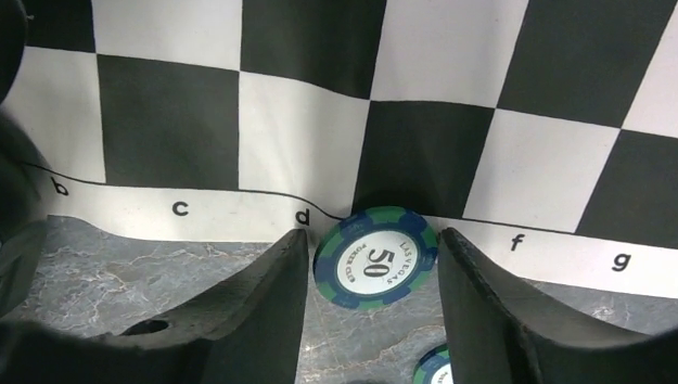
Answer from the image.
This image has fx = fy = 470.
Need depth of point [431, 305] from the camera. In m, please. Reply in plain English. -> The depth of point [431, 305] is 0.165 meters.
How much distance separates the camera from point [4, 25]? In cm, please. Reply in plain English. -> Along the camera's viewing axis, point [4, 25] is 8.3 centimeters out.
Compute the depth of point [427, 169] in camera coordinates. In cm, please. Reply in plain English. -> In camera coordinates, point [427, 169] has a depth of 13.7 centimeters.
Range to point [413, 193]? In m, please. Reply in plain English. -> Point [413, 193] has a depth from the camera of 0.141 meters.
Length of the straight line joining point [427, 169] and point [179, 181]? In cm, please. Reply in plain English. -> Straight-line distance, point [427, 169] to point [179, 181]: 7.4 centimeters.
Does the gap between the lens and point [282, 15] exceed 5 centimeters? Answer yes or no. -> yes
